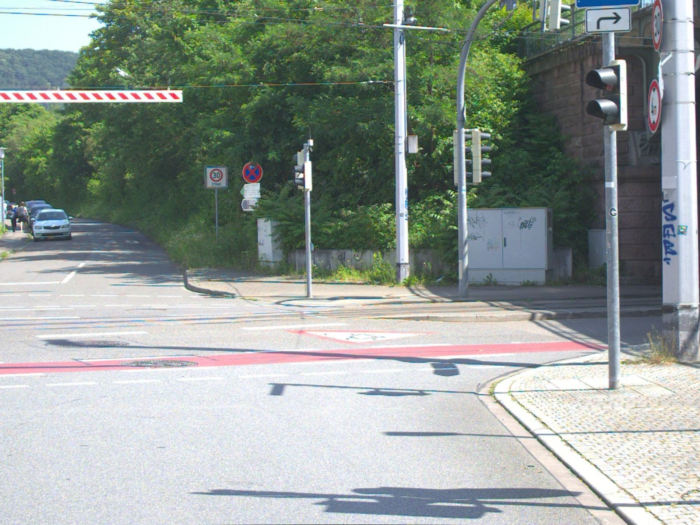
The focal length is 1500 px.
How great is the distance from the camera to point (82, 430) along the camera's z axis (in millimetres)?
11526

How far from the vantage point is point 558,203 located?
36920 mm

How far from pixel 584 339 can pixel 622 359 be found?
9.68 ft

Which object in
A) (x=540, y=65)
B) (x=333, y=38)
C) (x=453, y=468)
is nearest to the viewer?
(x=453, y=468)

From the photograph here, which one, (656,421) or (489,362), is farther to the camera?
(489,362)

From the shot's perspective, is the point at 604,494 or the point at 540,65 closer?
the point at 604,494

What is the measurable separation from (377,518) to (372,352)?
10.1 metres

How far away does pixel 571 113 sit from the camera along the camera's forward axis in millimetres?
38659

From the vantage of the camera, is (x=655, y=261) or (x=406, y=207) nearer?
(x=655, y=261)

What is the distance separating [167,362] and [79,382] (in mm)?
2387

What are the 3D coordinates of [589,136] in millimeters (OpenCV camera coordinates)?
(5929, -3102, 37187)

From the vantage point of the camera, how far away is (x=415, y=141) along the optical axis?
113 ft

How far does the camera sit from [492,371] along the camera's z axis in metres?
16.8

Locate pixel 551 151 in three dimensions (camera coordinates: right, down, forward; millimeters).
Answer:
(5141, -2803, 38221)

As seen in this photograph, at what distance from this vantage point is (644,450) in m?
10.4

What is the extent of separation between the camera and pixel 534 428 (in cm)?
1190

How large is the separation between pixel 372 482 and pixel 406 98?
27.4 m

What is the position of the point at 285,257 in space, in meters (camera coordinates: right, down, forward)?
(-1.61, -0.14, 37.51)

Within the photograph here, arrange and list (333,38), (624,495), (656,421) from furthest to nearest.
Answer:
(333,38)
(656,421)
(624,495)

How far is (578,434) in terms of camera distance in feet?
37.1

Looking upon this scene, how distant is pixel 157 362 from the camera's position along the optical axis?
1700cm

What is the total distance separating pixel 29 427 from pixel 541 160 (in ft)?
87.1

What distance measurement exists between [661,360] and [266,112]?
24.8 metres
